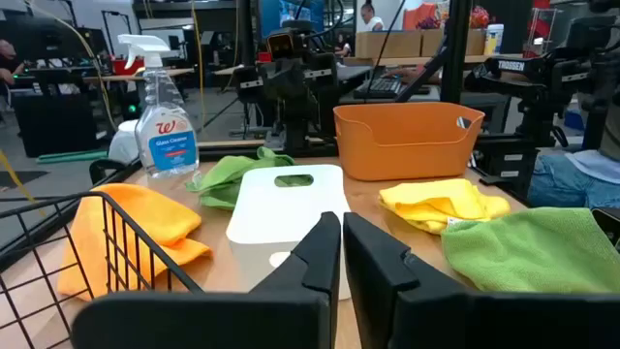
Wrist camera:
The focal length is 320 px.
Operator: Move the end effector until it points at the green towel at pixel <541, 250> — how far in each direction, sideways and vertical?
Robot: 219 millimeters right and 120 millimeters down
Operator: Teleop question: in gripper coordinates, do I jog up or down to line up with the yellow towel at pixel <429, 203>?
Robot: down
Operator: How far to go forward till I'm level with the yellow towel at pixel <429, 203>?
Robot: 310 millimeters
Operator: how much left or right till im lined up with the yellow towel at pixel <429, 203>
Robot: 155 millimeters right
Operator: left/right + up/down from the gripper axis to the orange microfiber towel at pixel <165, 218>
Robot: 215 millimeters left and 145 millimeters down
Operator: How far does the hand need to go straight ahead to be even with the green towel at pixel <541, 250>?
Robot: 173 millimeters
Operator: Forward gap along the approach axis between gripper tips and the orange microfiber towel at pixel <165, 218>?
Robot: 290 millimeters
